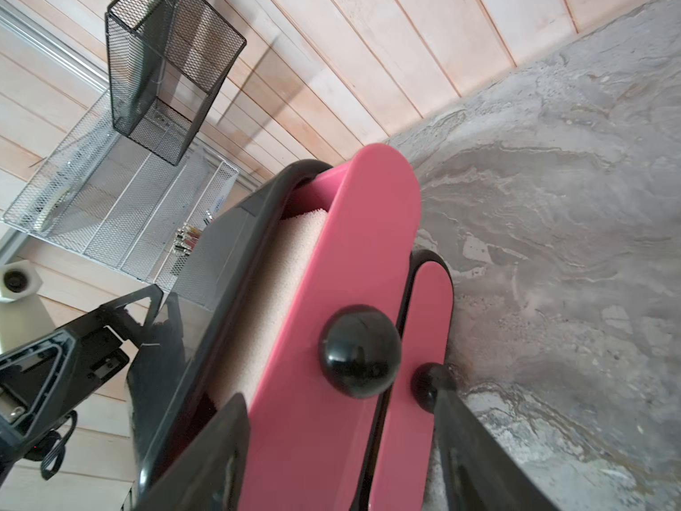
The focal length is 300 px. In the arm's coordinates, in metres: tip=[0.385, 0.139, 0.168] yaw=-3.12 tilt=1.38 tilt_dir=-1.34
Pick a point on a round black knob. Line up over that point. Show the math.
Round black knob: pixel (361, 342)
Where the gripper would land: (553, 489)
Gap right in the picture ≈ 0.008 m (measured in the arm's xy plane; from this camera angle, the point appears left of the landing spot)
Gap up in the picture ≈ 0.018 m
Picture right, in the arm's axes = (cos(yaw), sin(yaw)) = (cos(-3.12), sin(-3.12)) = (-1.000, -0.022)
Picture up, in the arm's axes = (-sin(yaw), cos(yaw)) = (0.022, -1.000)
Move = gap right * picture right + gap up * picture up = 0.008 * (-1.000, -0.022) + 0.018 * (0.022, -1.000) = (-0.008, -0.018) m
Target = tip + move = (0.385, 0.139) + (-0.008, -0.018) = (0.377, 0.121) m
Length of the move = sqrt((-0.008)^2 + (-0.018)^2) = 0.01970 m
Already lined up (within 0.02 m)? 0.01970 < 0.02, so yes
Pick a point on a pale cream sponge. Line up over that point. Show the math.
Pale cream sponge: pixel (242, 361)
Where the gripper would land: (553, 489)
Gap right in the picture ≈ -0.057 m
Gap up in the picture ≈ 0.031 m
Picture right, in the arm's axes = (cos(yaw), sin(yaw)) = (cos(-3.12), sin(-3.12)) = (-1.000, -0.022)
Picture up, in the arm's axes = (-sin(yaw), cos(yaw)) = (0.022, -1.000)
Move = gap right * picture right + gap up * picture up = -0.057 * (-1.000, -0.022) + 0.031 * (0.022, -1.000) = (0.058, -0.030) m
Target = tip + move = (0.385, 0.139) + (0.058, -0.030) = (0.443, 0.109) m
Length of the move = sqrt(0.058^2 + (-0.030)^2) = 0.065 m
Already lined up (within 0.02 m)? 0.065 >= 0.02, so no
